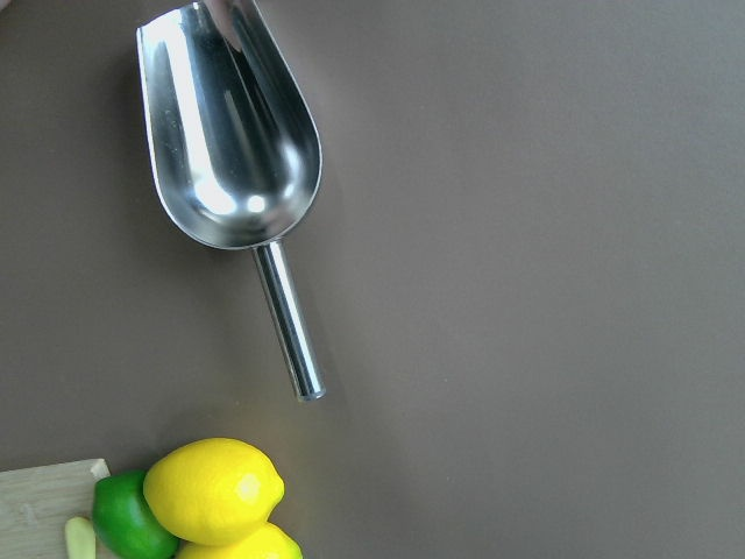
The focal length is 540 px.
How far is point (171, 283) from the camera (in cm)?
36.3
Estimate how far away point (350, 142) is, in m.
0.334
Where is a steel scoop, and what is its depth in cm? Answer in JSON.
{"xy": [227, 129], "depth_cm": 31.8}
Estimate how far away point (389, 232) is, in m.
0.347
